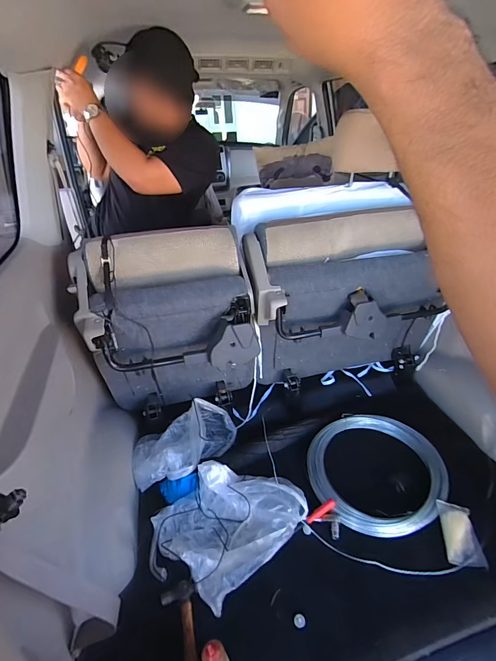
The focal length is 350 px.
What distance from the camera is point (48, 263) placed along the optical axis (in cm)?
103.1

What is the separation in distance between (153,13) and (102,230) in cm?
79.8

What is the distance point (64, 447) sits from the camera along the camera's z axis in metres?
0.806

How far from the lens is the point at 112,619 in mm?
664

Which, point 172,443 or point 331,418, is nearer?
point 172,443

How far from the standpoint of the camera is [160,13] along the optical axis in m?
1.327

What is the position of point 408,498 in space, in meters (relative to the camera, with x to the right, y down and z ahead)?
(0.512, 0.535, 1.075)

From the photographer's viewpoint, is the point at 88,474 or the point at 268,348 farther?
the point at 268,348

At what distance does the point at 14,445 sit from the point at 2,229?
0.718 m

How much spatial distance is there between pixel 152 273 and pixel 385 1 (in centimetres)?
90.5

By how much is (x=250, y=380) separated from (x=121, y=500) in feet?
1.791

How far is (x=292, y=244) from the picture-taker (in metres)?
1.088

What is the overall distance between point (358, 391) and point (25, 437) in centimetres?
113.5

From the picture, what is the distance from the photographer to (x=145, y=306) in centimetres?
95.6

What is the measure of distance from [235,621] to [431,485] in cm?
68.4

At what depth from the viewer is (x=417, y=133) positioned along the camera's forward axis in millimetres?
186

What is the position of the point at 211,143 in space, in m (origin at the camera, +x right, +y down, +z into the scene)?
(-0.136, -0.706, 1.351)

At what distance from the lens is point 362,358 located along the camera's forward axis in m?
1.398

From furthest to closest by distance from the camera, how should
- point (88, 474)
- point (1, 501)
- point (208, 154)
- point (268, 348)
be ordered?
point (208, 154), point (268, 348), point (88, 474), point (1, 501)

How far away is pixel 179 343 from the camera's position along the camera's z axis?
106.2cm

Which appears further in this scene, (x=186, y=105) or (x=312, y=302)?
(x=186, y=105)

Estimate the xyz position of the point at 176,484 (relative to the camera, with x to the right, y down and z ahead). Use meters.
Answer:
(-0.209, 0.459, 1.047)

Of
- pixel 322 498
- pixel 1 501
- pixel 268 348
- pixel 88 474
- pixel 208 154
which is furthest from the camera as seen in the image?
pixel 208 154
